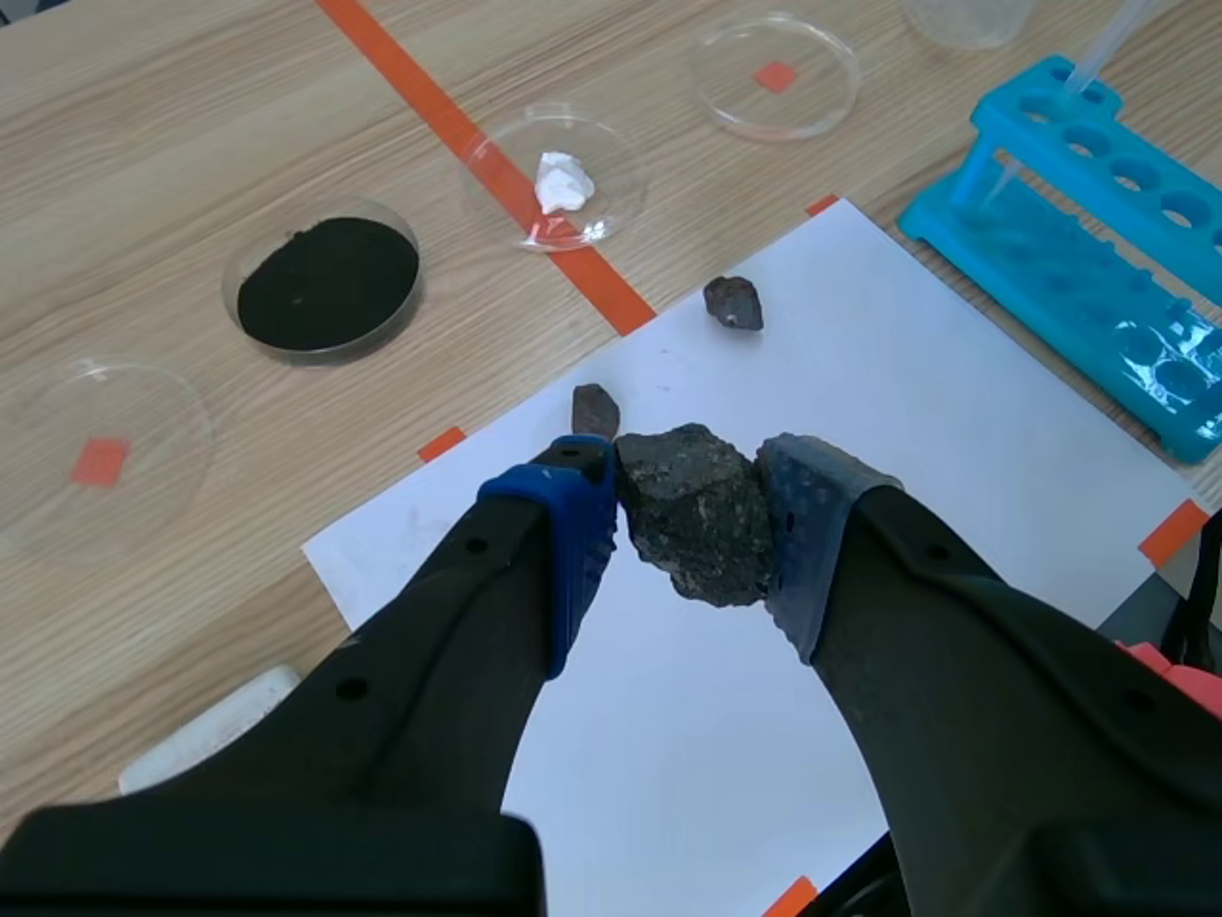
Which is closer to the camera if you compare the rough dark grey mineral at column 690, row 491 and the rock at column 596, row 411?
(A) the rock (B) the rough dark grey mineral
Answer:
B
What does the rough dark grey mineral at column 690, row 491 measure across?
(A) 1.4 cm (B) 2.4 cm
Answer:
B
